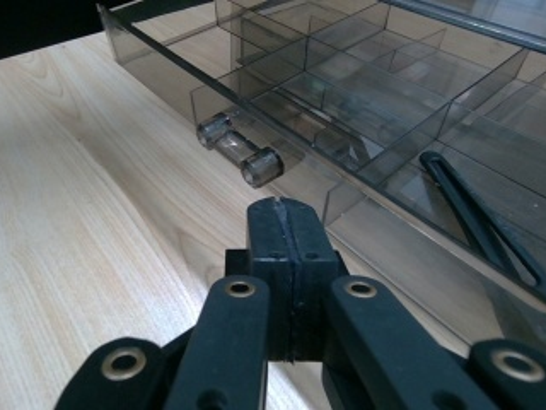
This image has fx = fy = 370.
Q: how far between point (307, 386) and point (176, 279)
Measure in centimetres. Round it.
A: 8 centimeters
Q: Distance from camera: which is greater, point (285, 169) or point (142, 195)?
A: point (142, 195)
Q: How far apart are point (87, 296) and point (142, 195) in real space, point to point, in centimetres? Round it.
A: 7 centimeters
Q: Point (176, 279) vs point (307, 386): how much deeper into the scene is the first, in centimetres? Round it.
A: 3 centimeters
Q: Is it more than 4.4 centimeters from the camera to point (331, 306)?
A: yes
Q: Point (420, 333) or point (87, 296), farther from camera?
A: point (87, 296)
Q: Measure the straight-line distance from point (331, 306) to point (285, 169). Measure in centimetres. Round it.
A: 4 centimeters
